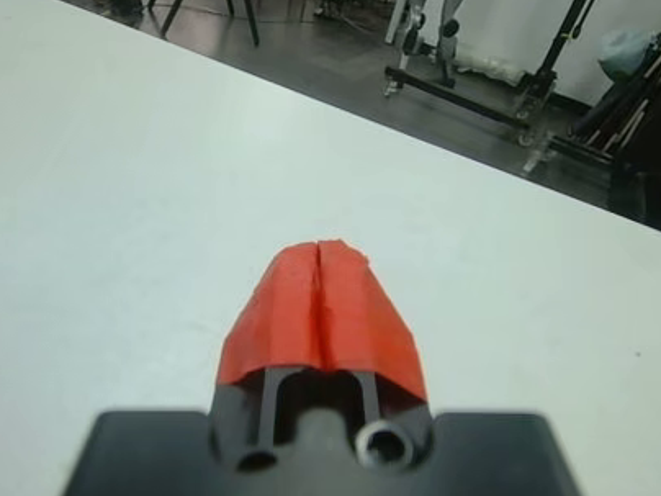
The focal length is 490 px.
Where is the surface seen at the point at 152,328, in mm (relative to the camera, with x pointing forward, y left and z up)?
(273, 102, -46)

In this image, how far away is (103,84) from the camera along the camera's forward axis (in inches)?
19.87

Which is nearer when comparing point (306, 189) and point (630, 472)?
point (630, 472)

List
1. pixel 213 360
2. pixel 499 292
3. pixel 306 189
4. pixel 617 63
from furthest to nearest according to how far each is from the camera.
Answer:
1. pixel 617 63
2. pixel 306 189
3. pixel 499 292
4. pixel 213 360

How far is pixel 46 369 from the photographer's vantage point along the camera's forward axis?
9.38 inches

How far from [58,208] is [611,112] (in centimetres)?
249.0

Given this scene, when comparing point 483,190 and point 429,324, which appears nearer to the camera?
point 429,324

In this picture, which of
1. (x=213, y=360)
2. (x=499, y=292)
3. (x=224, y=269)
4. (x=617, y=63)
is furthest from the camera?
(x=617, y=63)

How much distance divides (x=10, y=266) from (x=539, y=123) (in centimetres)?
279.8

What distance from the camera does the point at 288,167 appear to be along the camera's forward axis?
45.4 centimetres

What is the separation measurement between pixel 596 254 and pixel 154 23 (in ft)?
8.64

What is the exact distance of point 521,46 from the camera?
9.292 feet

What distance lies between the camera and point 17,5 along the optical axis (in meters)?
0.62

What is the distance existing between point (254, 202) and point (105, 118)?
17.1 cm

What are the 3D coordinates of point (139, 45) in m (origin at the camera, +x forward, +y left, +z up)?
(0.607, 0.229, 0.242)

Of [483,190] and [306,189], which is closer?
[306,189]

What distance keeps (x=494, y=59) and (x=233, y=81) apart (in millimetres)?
2706

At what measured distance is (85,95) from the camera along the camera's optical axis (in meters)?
0.48

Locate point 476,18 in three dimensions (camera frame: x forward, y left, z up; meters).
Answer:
(2.884, -0.812, 1.265)

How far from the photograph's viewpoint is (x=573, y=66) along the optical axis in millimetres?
2755

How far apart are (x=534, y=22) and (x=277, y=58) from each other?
1.38 meters

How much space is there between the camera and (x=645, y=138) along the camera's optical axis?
1.55 meters

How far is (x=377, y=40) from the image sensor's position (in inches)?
132.51
